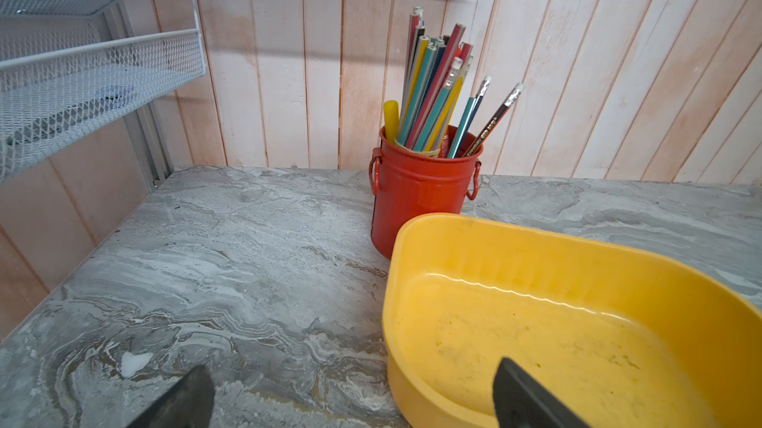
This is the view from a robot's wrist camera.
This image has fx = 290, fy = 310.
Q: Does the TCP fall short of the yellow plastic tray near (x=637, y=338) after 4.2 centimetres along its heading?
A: yes
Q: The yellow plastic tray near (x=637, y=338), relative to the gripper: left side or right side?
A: right
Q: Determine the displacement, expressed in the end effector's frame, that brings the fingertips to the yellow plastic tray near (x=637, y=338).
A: right: 23.1 centimetres, then down: 10.6 centimetres, then forward: 10.0 centimetres
